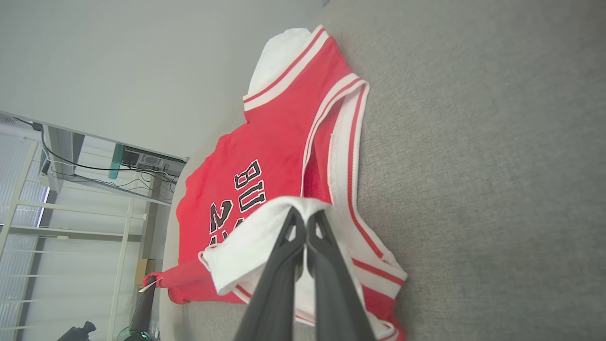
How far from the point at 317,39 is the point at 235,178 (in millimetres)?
196

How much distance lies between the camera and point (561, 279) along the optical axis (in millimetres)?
90

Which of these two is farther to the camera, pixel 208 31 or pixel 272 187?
pixel 208 31

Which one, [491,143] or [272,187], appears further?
[272,187]

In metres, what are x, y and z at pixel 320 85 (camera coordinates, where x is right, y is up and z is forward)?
(0.017, 0.081, 0.224)

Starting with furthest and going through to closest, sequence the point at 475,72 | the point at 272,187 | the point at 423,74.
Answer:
the point at 272,187 > the point at 423,74 > the point at 475,72

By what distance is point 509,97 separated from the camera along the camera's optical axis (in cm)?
11.9

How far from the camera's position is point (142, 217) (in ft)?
6.293

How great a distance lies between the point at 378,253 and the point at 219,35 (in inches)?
24.76

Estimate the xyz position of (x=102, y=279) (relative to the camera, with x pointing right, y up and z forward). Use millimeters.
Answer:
(-1539, -846, 1716)

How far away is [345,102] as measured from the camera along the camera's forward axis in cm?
20.2

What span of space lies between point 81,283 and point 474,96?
8.058 feet

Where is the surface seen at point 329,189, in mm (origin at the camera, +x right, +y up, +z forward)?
(21, -16, 184)

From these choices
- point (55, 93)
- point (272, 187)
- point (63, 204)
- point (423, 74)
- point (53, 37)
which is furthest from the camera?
point (63, 204)

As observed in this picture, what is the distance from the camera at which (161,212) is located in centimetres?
188.9

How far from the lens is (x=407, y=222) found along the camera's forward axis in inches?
5.54

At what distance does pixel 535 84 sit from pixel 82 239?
7.915 ft

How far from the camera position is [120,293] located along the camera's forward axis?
1.773 meters

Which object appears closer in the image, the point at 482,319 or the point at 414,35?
the point at 482,319

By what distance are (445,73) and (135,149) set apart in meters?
1.429

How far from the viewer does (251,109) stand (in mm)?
291

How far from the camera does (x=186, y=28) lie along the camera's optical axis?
55.4 cm

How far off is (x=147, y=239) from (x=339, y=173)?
2246 mm
